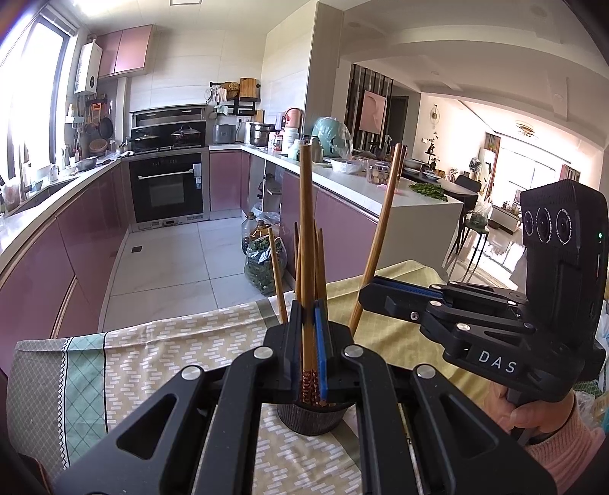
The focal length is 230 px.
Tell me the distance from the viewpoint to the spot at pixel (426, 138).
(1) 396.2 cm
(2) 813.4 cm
(1) 396.2 cm
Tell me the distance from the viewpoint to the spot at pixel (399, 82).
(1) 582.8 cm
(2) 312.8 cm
(2) 312.8 cm
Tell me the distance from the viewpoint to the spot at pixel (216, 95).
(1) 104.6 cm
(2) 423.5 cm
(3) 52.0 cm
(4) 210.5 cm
(4) 210.5 cm
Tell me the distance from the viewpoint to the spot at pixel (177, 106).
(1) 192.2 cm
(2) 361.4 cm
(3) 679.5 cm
(1) 192.2 cm
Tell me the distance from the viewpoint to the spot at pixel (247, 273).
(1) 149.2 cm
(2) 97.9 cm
(1) 149.2 cm
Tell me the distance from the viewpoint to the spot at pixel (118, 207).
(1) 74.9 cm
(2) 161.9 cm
(2) 161.9 cm
